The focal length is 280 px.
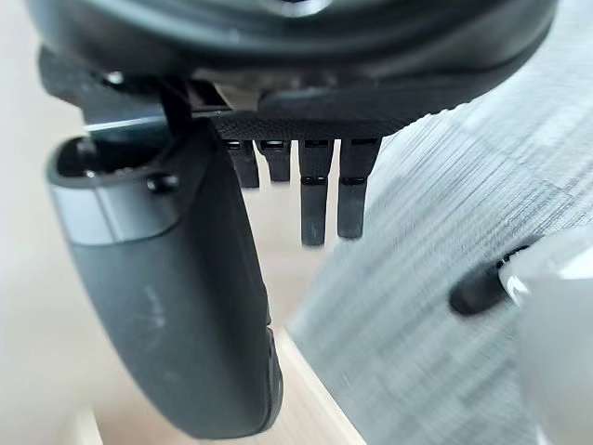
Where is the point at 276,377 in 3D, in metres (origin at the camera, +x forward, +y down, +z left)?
(0.094, 0.052, 0.007)

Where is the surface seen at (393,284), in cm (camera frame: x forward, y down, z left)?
(61.3, 13.6, -21.3)

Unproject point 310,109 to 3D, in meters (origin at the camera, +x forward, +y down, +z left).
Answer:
(0.061, -0.024, -0.003)

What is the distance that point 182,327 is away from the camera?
0.056 m

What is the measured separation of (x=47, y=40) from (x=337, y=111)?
0.167ft

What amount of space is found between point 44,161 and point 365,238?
58.1 cm

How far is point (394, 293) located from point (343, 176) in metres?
0.544

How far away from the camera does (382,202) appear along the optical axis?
2.128 feet

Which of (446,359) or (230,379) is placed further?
(446,359)

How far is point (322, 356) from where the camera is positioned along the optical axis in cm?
68.0

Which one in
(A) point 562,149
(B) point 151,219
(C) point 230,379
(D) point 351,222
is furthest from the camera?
(A) point 562,149

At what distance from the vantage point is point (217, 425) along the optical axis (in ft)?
0.241

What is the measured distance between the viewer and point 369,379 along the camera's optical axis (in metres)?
0.614

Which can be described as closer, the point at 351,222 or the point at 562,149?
the point at 351,222

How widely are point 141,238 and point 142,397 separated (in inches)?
15.71

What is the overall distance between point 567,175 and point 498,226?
0.446ft

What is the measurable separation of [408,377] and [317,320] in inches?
9.08

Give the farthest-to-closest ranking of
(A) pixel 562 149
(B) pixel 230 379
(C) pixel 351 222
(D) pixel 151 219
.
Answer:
(A) pixel 562 149, (C) pixel 351 222, (B) pixel 230 379, (D) pixel 151 219

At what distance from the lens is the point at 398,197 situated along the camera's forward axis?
0.631 m

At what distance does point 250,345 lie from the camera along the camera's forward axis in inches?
2.72

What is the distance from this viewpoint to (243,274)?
0.209 ft

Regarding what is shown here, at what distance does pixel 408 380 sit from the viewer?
1.882ft
